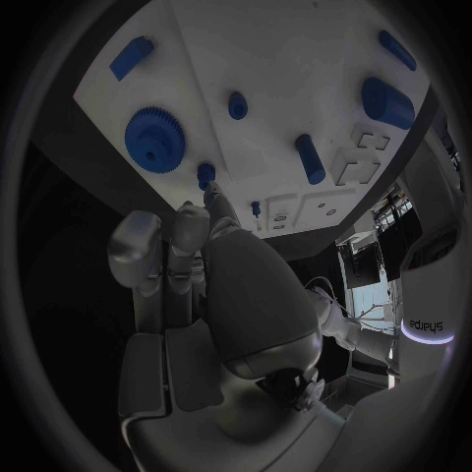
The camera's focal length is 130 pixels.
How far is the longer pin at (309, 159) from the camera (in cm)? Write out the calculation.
True size ≈ 4.0 cm
Edge pixels: (300, 135), (319, 182)
Size in pixels = √((319 − 300)² + (182 − 135)²) = 51 px
Distance from the camera = focal length × true size / size in pixels = 130 × 4.0 / 51 = 10.2 cm
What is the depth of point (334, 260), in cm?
120.9
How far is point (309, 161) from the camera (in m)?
0.095
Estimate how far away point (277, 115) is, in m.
0.088
